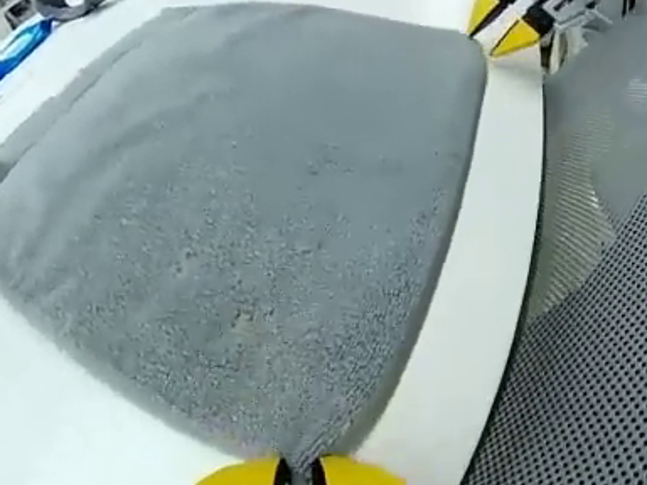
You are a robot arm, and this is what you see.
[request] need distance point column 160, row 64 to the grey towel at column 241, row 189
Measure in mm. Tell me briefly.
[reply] About 187 millimeters apart.
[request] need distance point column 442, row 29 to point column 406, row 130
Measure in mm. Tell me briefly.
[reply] About 188 millimeters apart.
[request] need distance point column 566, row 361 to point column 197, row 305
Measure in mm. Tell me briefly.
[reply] About 160 millimeters apart.
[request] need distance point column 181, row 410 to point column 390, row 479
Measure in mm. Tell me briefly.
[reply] About 86 millimeters apart.
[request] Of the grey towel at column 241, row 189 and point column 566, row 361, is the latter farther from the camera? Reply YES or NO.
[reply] NO
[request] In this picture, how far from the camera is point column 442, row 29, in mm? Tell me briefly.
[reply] Looks like 297 millimeters.
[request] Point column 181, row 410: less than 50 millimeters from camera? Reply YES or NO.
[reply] NO
